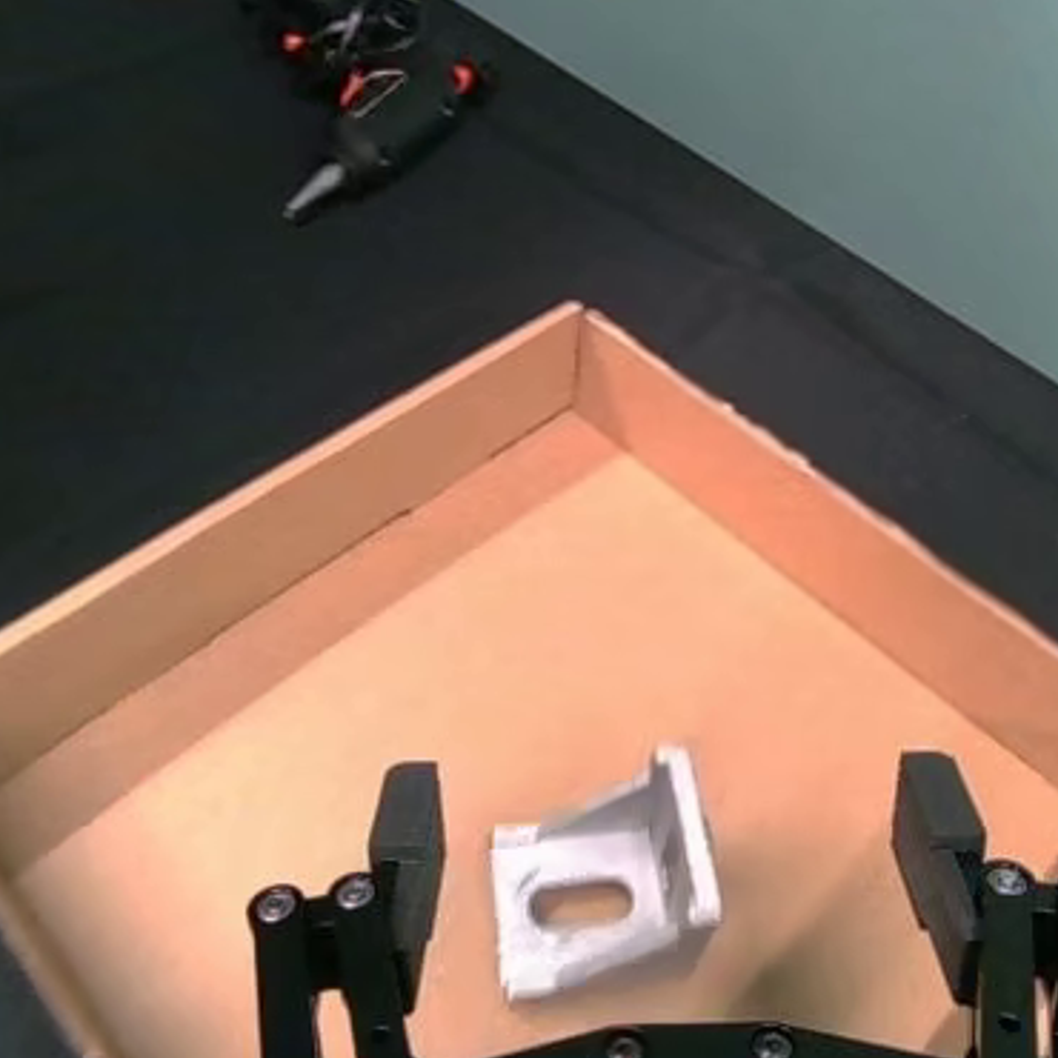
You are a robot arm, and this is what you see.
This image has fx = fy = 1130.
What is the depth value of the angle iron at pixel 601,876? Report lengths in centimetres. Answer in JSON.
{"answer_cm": 24.4}
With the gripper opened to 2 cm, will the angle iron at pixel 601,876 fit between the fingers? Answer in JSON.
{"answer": false}
